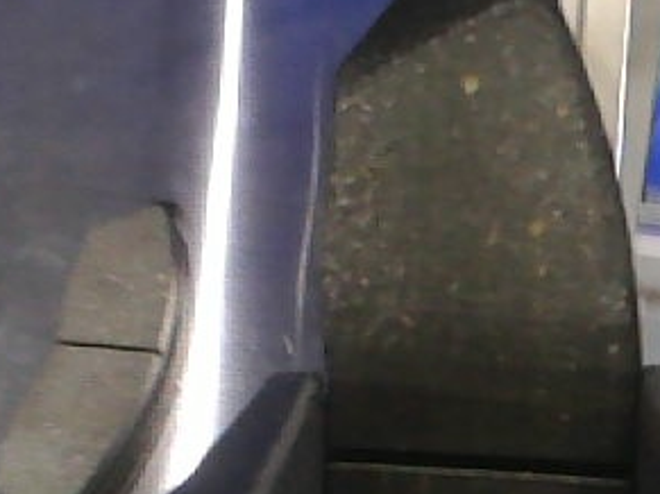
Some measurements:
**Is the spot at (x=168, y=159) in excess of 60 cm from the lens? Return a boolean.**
False

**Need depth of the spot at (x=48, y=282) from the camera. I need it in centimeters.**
35.7 cm.

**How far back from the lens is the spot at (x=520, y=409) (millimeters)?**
117 mm.

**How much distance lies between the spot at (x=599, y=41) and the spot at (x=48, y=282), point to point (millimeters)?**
202 mm.

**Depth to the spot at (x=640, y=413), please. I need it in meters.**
0.115 m.

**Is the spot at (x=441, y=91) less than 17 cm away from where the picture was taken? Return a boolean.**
True

